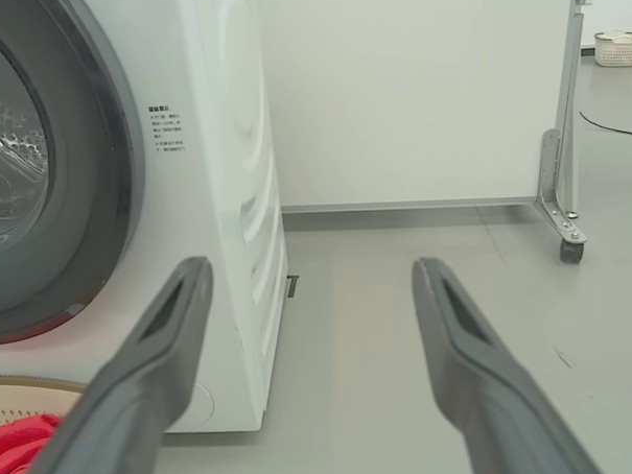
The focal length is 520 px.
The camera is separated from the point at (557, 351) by 87.9 cm.
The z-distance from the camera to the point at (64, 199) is 52.9 cm.
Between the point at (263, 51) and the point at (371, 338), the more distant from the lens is the point at (263, 51).
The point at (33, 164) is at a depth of 58.3 cm.
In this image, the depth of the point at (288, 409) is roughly 79.9 cm.
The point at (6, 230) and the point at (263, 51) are 69.8 cm apart.
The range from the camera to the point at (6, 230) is 60.1 cm.
